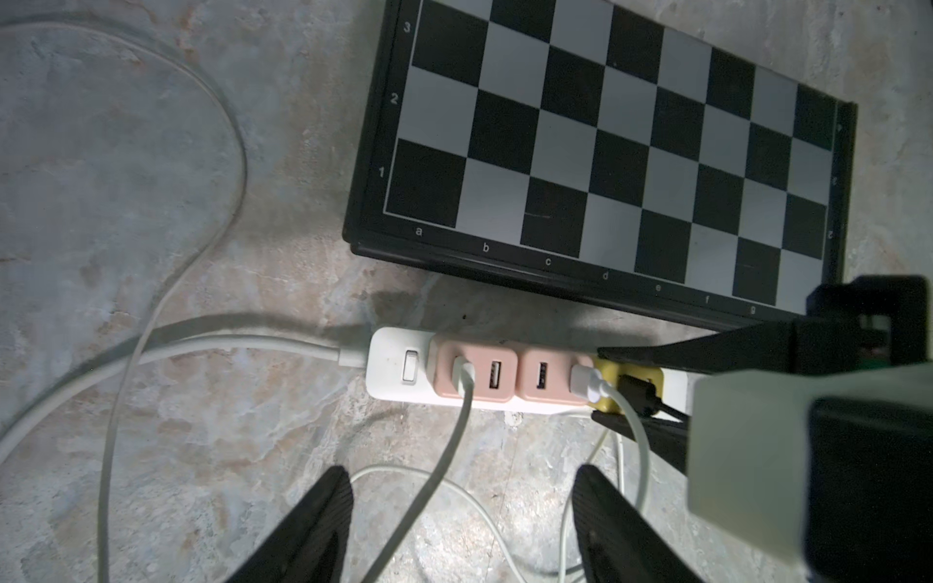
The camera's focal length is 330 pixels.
Q1. For the tool to point directly at the black chessboard at 606,142, does it move up or down in the camera picture?
A1. up

Q2. Is the black chessboard at 606,142 sitting left or right of the fingertips?
A2. right

Q3. By how much should the gripper move forward to bring its tips level with the black chessboard at 606,142? (in mm) Roughly is fine.
A3. 167

